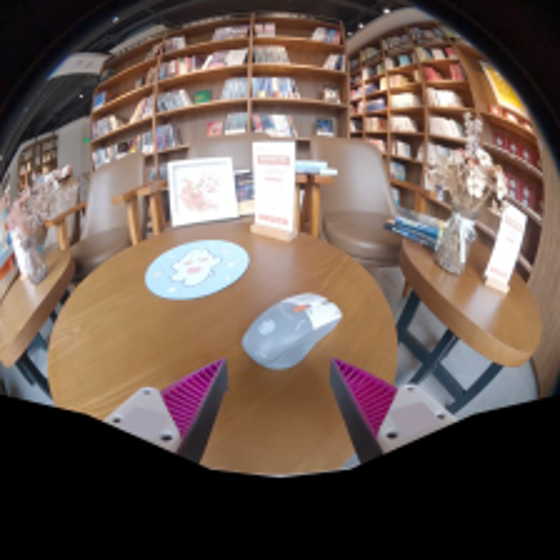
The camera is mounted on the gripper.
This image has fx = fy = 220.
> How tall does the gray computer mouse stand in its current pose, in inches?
around 1.4in
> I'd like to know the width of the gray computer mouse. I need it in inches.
around 2.5in
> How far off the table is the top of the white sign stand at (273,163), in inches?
around 7.9in
